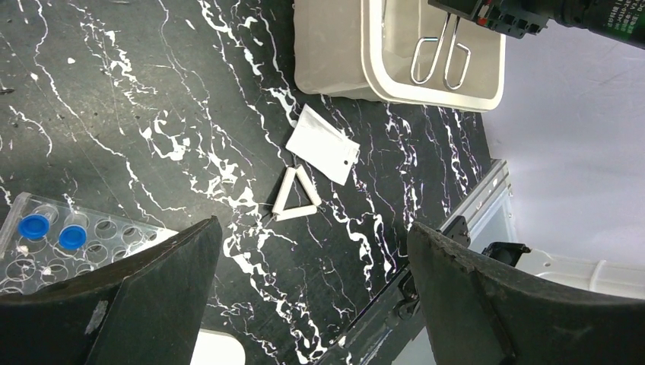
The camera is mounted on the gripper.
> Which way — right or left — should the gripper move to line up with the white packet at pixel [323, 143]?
right
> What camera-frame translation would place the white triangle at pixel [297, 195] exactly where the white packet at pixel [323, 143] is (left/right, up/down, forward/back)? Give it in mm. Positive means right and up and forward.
30, 63, 10
